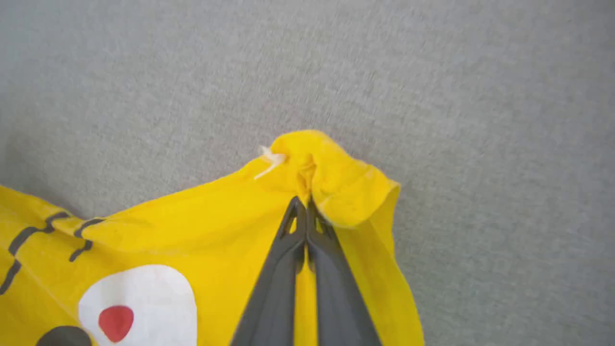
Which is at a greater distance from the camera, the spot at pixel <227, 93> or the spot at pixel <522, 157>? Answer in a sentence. Between the spot at pixel <227, 93> and the spot at pixel <522, 157>, the more distant from the lens is the spot at pixel <227, 93>.
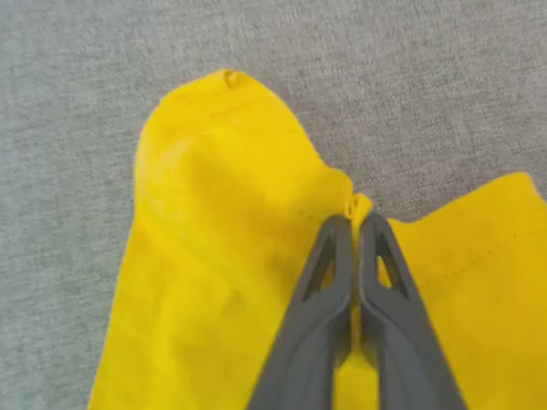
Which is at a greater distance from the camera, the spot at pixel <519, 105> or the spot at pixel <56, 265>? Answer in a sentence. Between the spot at pixel <519, 105> and the spot at pixel <56, 265>, the more distant from the lens is the spot at pixel <56, 265>.
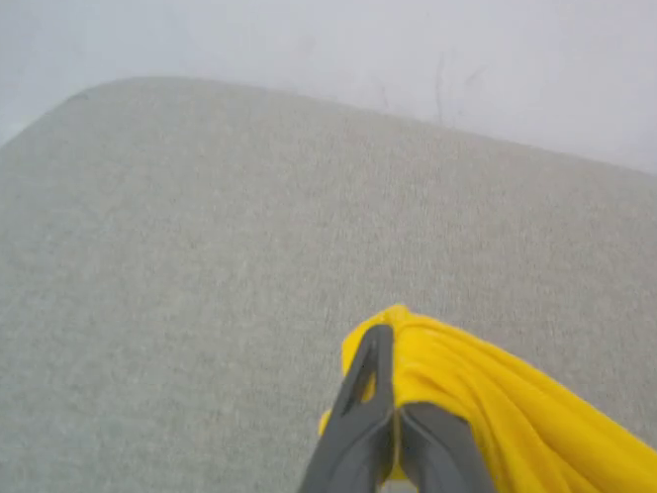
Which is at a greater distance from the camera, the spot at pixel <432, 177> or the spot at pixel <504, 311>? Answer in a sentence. Between the spot at pixel <432, 177> and the spot at pixel <504, 311>, the more distant from the lens is the spot at pixel <432, 177>.
